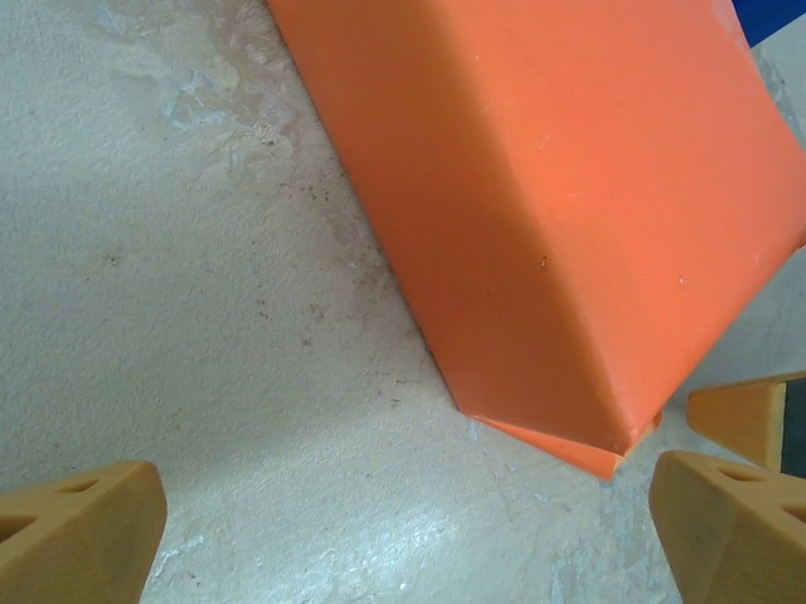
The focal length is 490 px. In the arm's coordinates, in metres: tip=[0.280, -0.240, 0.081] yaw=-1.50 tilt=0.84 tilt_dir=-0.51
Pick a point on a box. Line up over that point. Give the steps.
Box: at (567, 214)
Spot straight below the gripper: (289, 451)
Offset right in the image ≈ 0.041 m
Offset up in the image ≈ 0.059 m
Image right, in the arm's axes = (cos(yaw), sin(yaw)) = (cos(-1.50), sin(-1.50)) = (0.071, -0.997)
Image up, in the arm's axes = (-sin(yaw), cos(yaw)) = (0.997, 0.071)
Move = offset right × image right + offset up × image up = 0.041 × (0.071, -0.997) + 0.059 × (0.997, 0.071) = (0.062, -0.037) m
Target = tip + move = (0.280, -0.240) + (0.062, -0.037) = (0.342, -0.277) m
Distance to move = √(0.062² + (-0.037)²) = 0.072 m
Lined up already (within 0.02 m)? 0.072 ≥ 0.02, so no
